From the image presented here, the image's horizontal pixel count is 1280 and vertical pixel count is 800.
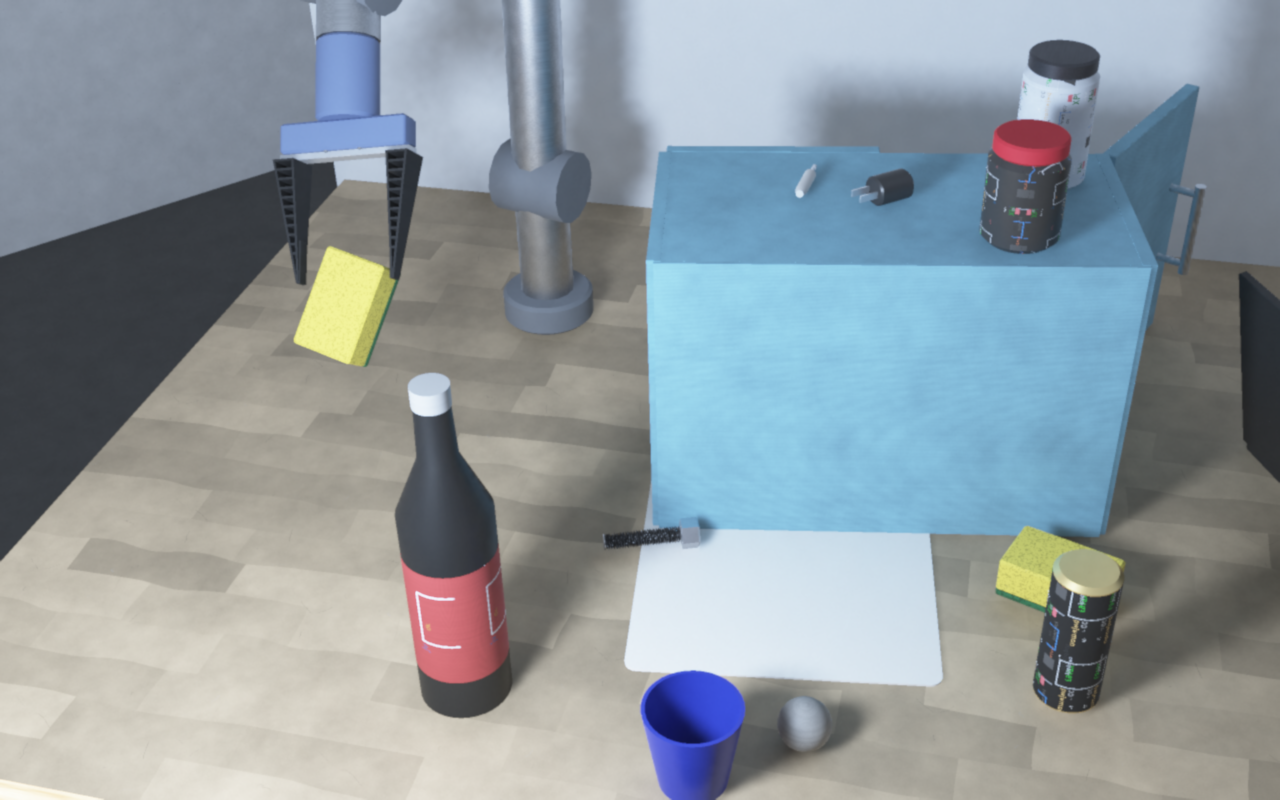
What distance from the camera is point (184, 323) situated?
2.94m

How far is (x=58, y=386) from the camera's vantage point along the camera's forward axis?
277.3 cm

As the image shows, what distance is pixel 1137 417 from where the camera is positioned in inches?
60.58

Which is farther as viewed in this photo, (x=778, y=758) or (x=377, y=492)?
(x=377, y=492)

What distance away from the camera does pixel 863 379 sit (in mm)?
1301

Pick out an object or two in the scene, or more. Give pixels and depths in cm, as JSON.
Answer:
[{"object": "can", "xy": [1077, 630], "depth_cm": 115.4}, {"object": "plug", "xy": [806, 181], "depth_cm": 134.1}]

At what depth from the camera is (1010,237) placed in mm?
1234

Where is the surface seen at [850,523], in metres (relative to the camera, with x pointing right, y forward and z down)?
(0.195, 1.392, 0.114)

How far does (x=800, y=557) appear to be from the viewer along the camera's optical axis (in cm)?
137.0

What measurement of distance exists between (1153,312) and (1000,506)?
42.6 cm

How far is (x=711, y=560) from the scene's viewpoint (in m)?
1.37

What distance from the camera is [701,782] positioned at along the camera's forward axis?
1.12 metres

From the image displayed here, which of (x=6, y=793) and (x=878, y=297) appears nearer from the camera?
(x=6, y=793)

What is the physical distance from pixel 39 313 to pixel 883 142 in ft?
6.23

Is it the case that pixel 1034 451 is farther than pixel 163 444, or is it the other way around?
pixel 163 444

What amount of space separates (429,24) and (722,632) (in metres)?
0.94

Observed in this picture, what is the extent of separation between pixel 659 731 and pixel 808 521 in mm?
311

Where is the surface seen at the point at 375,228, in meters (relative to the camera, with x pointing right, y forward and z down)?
(-0.336, 1.915, -0.218)
